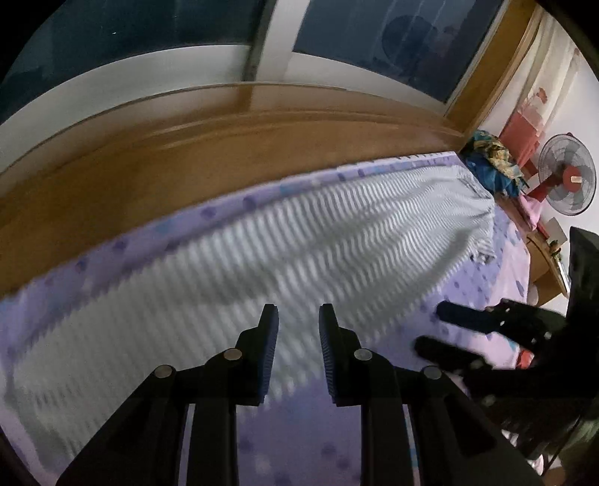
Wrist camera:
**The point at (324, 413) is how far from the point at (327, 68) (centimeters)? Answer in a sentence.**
Measured in 3D, the distance from the point at (327, 68) to the point at (324, 413) is 41.4 centimeters.

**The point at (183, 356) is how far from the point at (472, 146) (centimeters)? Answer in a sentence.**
Measured in 3D, the distance from the point at (472, 146) to the point at (183, 356) is 101.9 centimeters.

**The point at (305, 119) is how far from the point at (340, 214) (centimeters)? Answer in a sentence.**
Measured in 3D, the distance from the point at (340, 214) to the point at (305, 119) is 11.0 centimeters.

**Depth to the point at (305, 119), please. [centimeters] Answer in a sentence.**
Relative to the camera, the point at (305, 119) sits at a depth of 20.3 centimeters.

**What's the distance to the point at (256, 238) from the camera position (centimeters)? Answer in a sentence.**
From the viewpoint of this photo, the point at (256, 238) is 19.9 centimeters away.

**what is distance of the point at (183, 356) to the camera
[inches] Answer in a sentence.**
From the lens, the point at (183, 356) is about 5.3 inches away.

